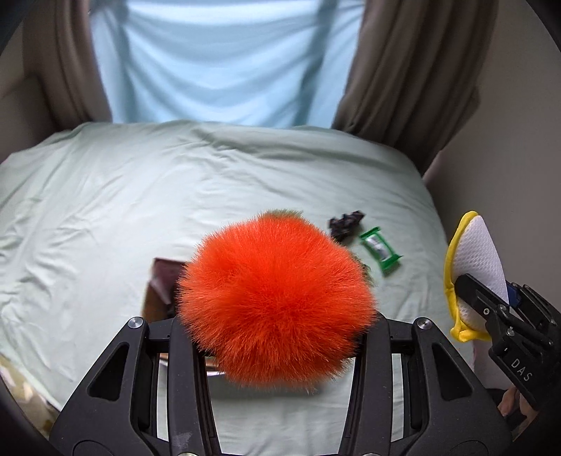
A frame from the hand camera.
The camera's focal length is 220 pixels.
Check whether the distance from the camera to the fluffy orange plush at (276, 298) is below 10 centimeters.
Yep
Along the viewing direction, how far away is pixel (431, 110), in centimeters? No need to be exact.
69 centimeters
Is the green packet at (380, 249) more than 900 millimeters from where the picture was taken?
Nope
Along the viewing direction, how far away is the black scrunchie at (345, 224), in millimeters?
518 millimeters
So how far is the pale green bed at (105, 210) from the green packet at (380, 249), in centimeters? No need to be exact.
76 centimeters
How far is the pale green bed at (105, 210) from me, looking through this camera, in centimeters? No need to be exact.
46 centimeters
